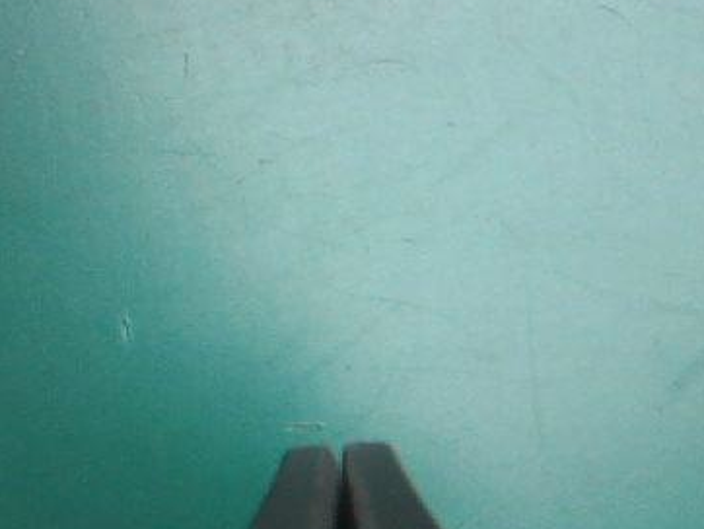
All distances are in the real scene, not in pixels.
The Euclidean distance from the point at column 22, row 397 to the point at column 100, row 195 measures 53 mm.
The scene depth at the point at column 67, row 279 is 235 mm.
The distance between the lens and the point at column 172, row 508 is 232 mm.
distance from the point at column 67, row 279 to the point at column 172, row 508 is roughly 61 mm
